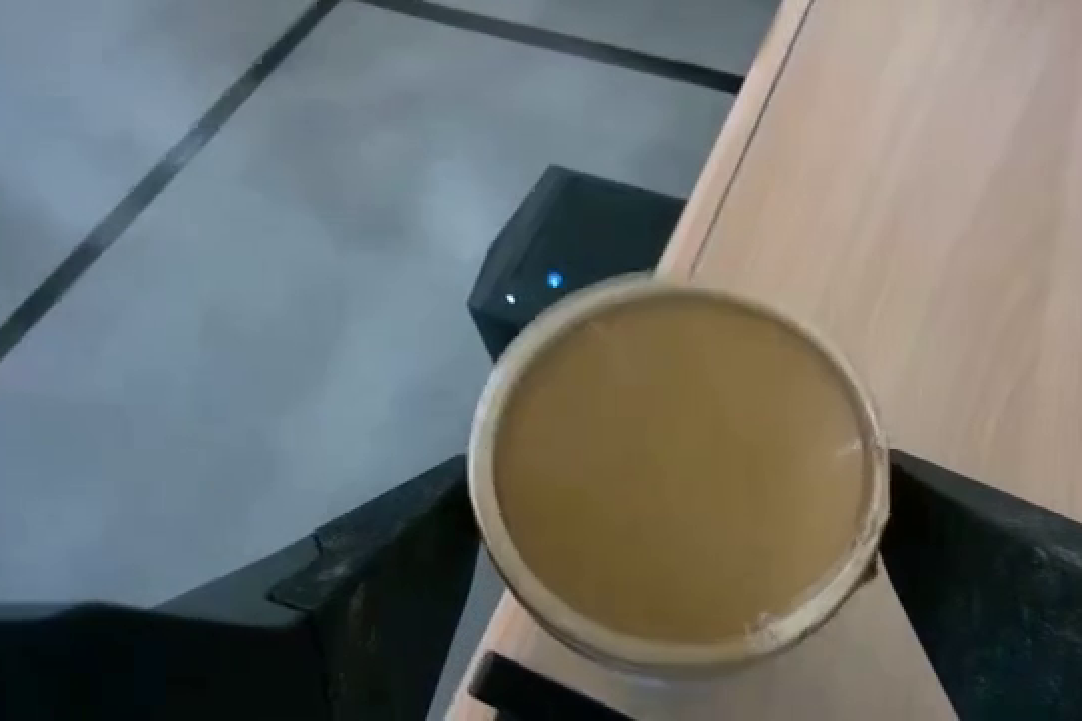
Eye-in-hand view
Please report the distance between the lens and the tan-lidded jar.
Approx. 96 millimeters.
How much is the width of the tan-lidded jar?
Approx. 59 millimeters.
